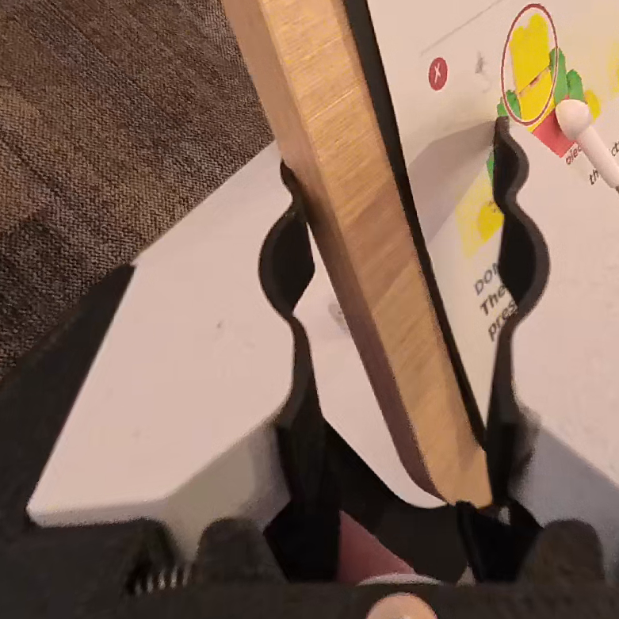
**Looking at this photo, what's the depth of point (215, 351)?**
It's about 0.08 m away.

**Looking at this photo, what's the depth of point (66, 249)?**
It's about 1.09 m away.

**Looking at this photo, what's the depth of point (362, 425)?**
It's about 0.36 m away.

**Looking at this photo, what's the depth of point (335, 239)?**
It's about 0.12 m away.

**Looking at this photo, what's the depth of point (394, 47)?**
It's about 0.11 m away.

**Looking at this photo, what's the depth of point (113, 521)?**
It's about 0.07 m away.

